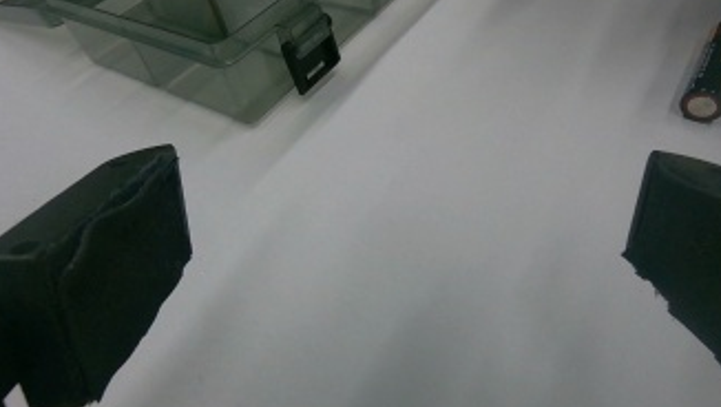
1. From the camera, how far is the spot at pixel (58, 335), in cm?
Estimated at 6.6 centimeters.
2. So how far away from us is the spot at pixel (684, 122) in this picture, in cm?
Estimated at 17.2 centimeters.
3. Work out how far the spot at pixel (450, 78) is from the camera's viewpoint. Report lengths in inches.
Depth: 8.2 inches.
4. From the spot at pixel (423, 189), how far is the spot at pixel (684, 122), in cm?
Around 10.0 centimeters, point to point.
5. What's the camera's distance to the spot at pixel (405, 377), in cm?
Approximately 13.1 centimeters.
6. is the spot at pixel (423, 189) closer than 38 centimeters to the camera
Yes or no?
yes
